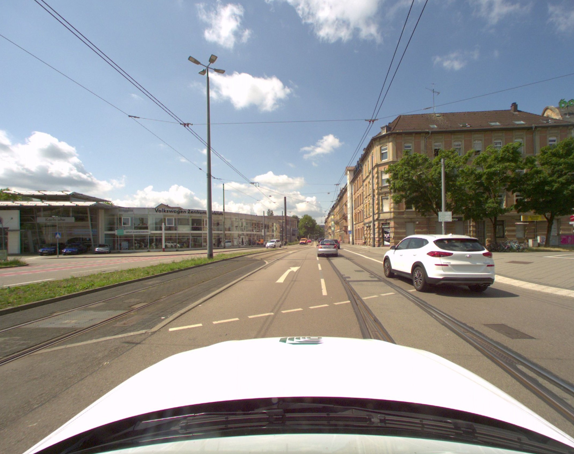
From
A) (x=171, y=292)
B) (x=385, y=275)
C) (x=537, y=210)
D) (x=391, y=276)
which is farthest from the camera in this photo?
(x=537, y=210)

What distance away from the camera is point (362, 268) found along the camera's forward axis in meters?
13.3

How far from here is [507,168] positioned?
2796 cm

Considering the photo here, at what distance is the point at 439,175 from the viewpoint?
2361 centimetres

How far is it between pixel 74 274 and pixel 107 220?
35.1 meters

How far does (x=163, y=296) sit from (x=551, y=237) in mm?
40219

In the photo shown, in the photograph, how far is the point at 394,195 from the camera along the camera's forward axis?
2873cm

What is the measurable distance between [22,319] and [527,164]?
37.1 metres

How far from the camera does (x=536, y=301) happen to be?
6.03 m

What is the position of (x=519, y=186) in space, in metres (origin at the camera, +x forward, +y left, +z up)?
(33.39, -30.61, 5.18)

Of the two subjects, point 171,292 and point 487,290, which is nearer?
point 487,290

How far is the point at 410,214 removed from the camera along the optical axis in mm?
34610

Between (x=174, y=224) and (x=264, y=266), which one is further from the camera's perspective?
(x=174, y=224)

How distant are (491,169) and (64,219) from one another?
5431 centimetres

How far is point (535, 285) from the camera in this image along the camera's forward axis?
26.0ft

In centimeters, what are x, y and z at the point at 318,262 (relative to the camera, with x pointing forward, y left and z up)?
(1757, -213, -237)

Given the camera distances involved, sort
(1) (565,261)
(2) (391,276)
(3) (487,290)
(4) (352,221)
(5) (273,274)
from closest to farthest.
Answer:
1. (3) (487,290)
2. (2) (391,276)
3. (5) (273,274)
4. (1) (565,261)
5. (4) (352,221)

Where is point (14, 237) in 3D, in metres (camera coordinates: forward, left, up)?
(38.61, 38.52, -1.50)

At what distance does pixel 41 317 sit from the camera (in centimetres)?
577

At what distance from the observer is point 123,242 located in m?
47.6

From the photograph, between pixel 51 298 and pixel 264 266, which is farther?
pixel 264 266

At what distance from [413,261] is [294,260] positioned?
12.0 m

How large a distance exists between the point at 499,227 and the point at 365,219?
18745 millimetres
